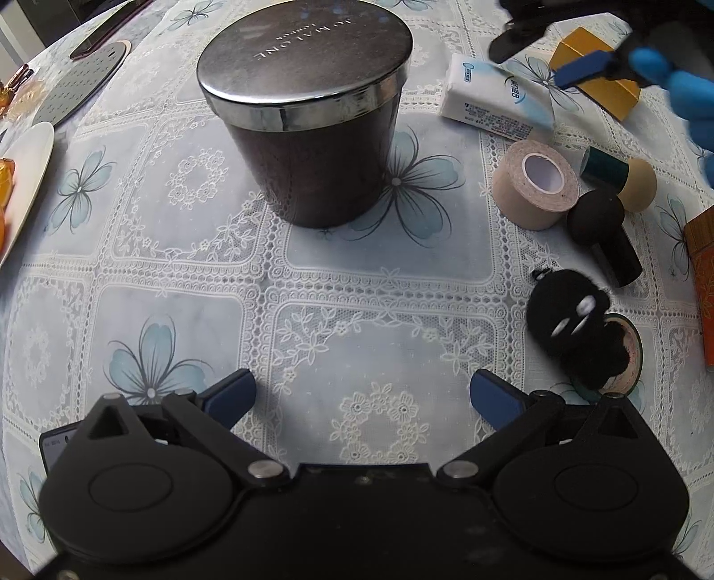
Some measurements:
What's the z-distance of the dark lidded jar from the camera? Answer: 9.3 centimeters.
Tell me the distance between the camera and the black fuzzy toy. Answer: 13.9 centimeters.
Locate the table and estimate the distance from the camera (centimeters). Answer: <286, 277>, 17.3 centimeters
